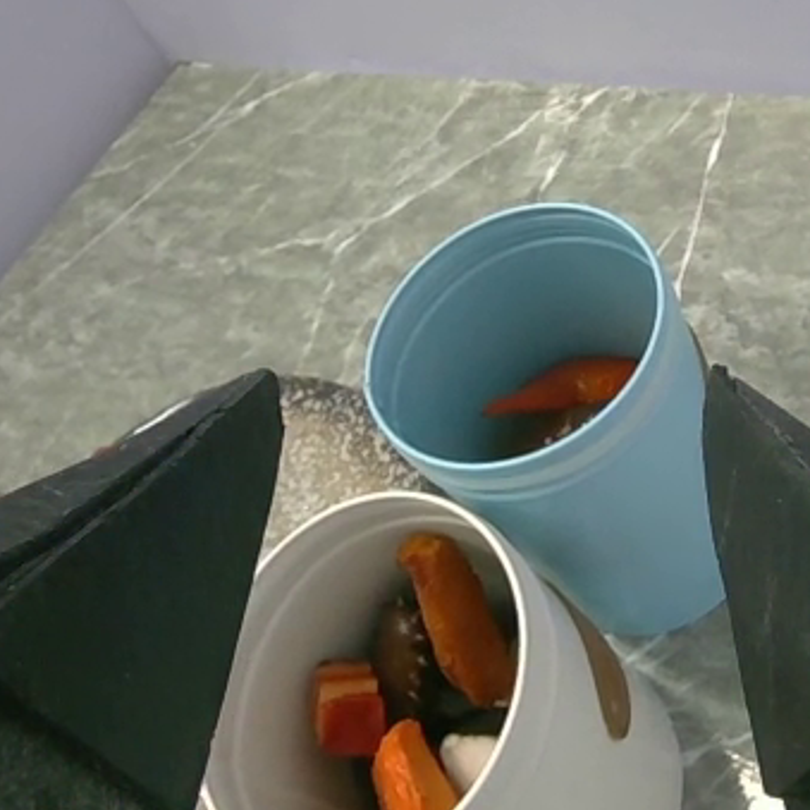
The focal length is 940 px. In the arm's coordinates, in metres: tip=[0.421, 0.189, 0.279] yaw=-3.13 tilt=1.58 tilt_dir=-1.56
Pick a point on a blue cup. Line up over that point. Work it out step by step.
Blue cup: at (541, 285)
Going straight down, the gripper lands at: (795, 778)
Offset right in the image ≈ -0.049 m
Offset up in the image ≈ 0.155 m
Image right, in the arm's axes = (cos(yaw), sin(yaw)) = (cos(-3.13), sin(-3.13)) = (-1.000, -0.012)
Image up, in the arm's axes = (-sin(yaw), cos(yaw)) = (0.012, -1.000)
Move = offset right · image right + offset up · image up = -0.049 · (-1.000, -0.012) + 0.155 · (0.012, -1.000) = (0.051, -0.154) m
Goal = tip + move = (0.421, 0.189) + (0.051, -0.154) = (0.472, 0.035) m
Distance to move = √(0.051² + (-0.154)²) = 0.162 m
Lined up before moving (within 0.02 m)? 0.162 ≥ 0.02, so no
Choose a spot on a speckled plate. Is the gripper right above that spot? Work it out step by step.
Speckled plate: at (335, 462)
Going straight down, the gripper lands at: (795, 778)
Offset right in the image ≈ -0.207 m
Offset up in the image ≈ 0.163 m
Image right, in the arm's axes = (cos(yaw), sin(yaw)) = (cos(-3.13), sin(-3.13)) = (-1.000, -0.012)
Image up, in the arm's axes = (-sin(yaw), cos(yaw)) = (0.012, -1.000)
Move = offset right · image right + offset up · image up = -0.207 · (-1.000, -0.012) + 0.163 · (0.012, -1.000) = (0.209, -0.161) m
Goal = tip + move = (0.421, 0.189) + (0.209, -0.161) = (0.630, 0.028) m
Distance to move = √(0.209² + (-0.161)²) = 0.264 m
Lined up (within 0.02 m)? 0.264 ≥ 0.02, so no
